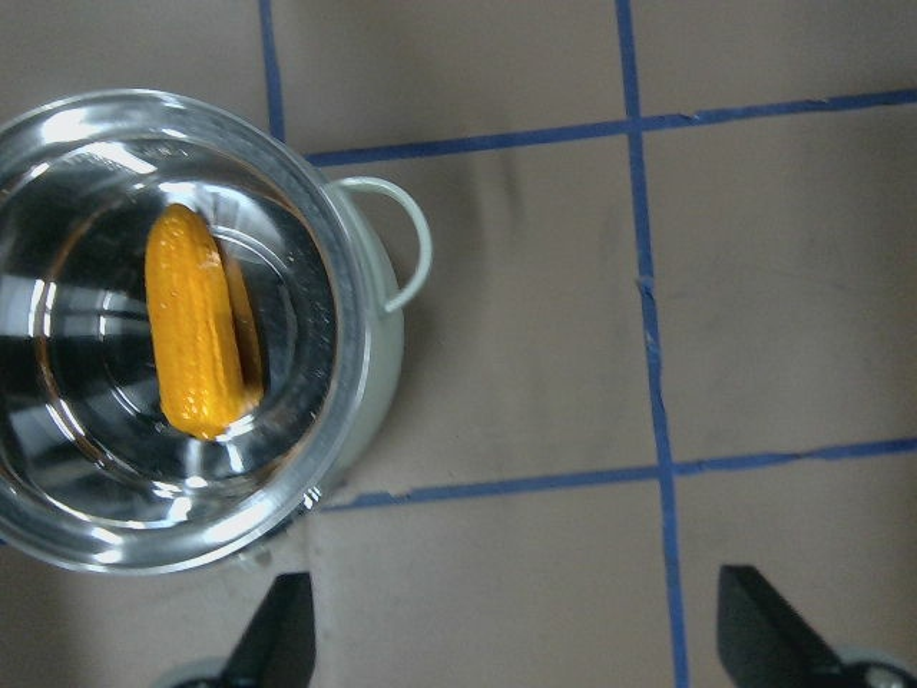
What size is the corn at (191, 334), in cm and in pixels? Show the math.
Real size: about 12.6 cm
Opposite edges: (157, 220), (221, 433)
Apparent size = sqrt((221 - 157)^2 + (433 - 220)^2) = 222 px
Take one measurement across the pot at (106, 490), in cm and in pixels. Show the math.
Real size: about 22.4 cm
Opposite edges: (215, 108), (215, 559)
Apparent size = 559 - 108 = 451 px
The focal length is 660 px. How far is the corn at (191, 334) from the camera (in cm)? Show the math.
Depth = focal length * real size / apparent size = 660 * 12.6 / 222 = 37.5 cm
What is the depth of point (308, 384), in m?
0.41
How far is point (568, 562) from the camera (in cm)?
45.6
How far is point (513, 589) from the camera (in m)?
0.46
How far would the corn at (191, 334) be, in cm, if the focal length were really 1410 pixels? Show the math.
Depth = focal length * real size / apparent size = 1410 * 12.6 / 222 = 80.0 cm
